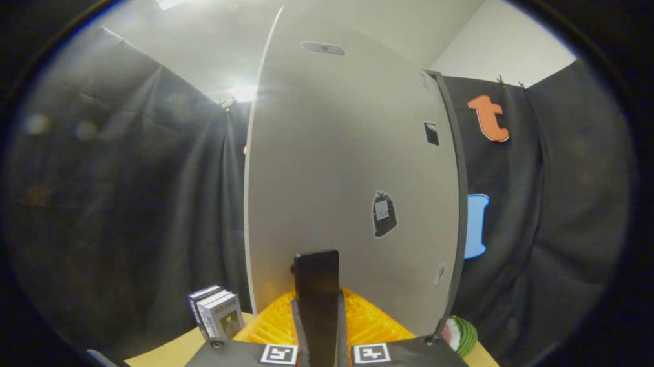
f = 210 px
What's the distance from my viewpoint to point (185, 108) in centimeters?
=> It's roughly 65.8 centimetres from the lens.
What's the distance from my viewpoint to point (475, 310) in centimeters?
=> It's roughly 61.4 centimetres from the lens.
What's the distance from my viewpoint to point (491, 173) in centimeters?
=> It's roughly 68.4 centimetres from the lens.
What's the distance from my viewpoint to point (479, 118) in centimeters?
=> It's roughly 72.0 centimetres from the lens.
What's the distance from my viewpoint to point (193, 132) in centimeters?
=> It's roughly 72.9 centimetres from the lens.
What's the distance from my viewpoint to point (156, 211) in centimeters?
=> It's roughly 55.6 centimetres from the lens.
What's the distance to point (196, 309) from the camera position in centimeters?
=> 45.9 centimetres or so.
